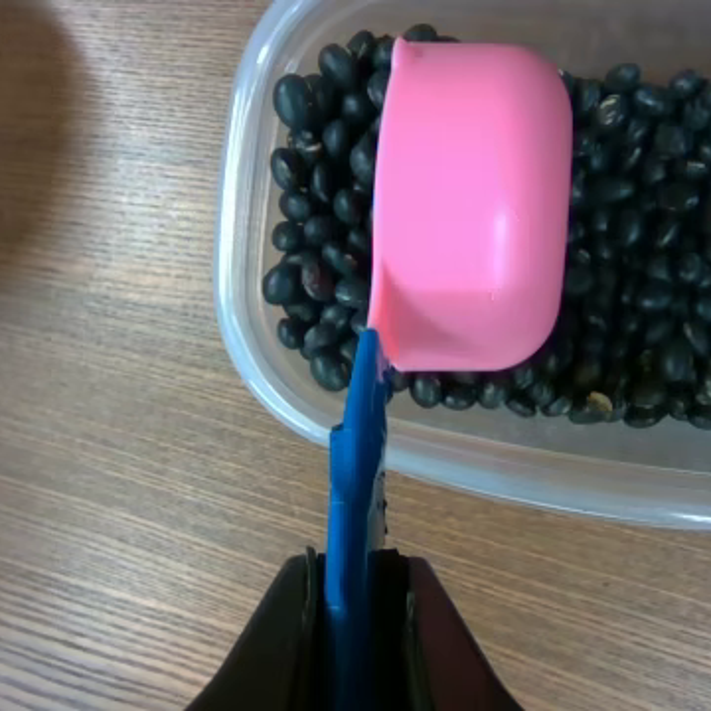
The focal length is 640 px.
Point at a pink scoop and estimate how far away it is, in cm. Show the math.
Location: (471, 220)
Endpoints: (373, 203), (565, 214)
Size in the image = √((565 − 373)² + (214 − 203)²) = 192 px
Physical size ≈ 3.7 cm
Distance = focal length × physical size ÷ size in the image = 640 × 3.7 ÷ 192 = 12.3 cm
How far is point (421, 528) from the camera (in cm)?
22.2
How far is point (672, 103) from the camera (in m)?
0.163
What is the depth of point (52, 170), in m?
0.246
